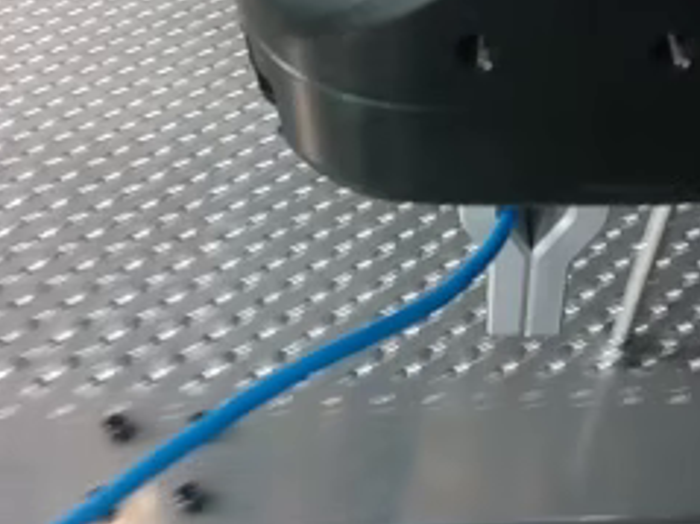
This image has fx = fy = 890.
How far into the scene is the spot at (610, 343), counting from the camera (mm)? 367mm
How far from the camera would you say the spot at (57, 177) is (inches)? 17.6in
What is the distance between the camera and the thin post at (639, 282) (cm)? 33.3cm
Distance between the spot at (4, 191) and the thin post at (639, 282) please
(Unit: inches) 11.6in
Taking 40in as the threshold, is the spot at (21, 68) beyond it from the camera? No
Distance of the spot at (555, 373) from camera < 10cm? No
